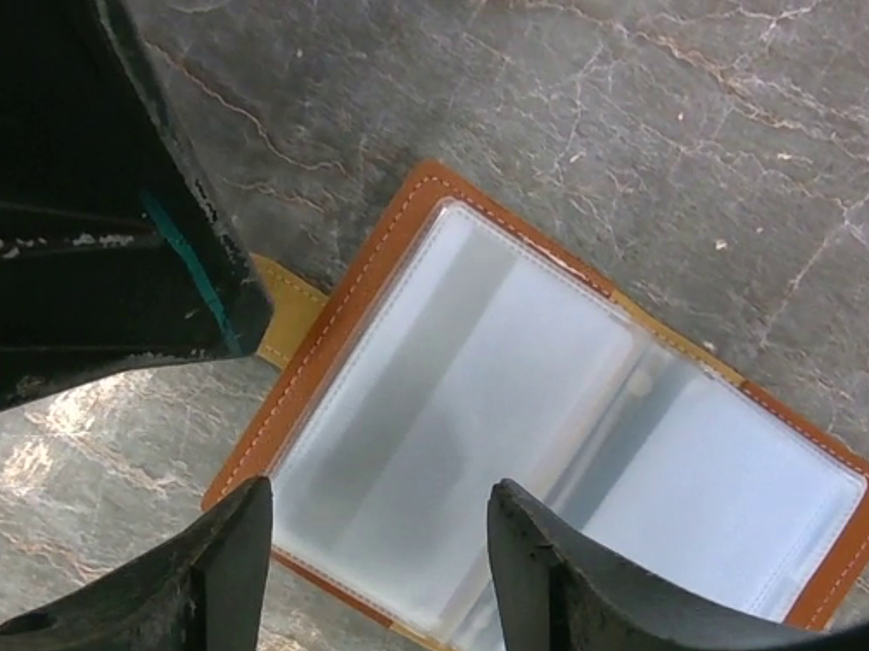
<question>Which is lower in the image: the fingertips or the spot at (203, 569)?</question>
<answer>The spot at (203, 569) is lower in the image.</answer>
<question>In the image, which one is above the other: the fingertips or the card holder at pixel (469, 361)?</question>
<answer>The card holder at pixel (469, 361) appears above the fingertips in the image.</answer>
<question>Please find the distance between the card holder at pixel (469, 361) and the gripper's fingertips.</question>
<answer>0.040 m away.</answer>
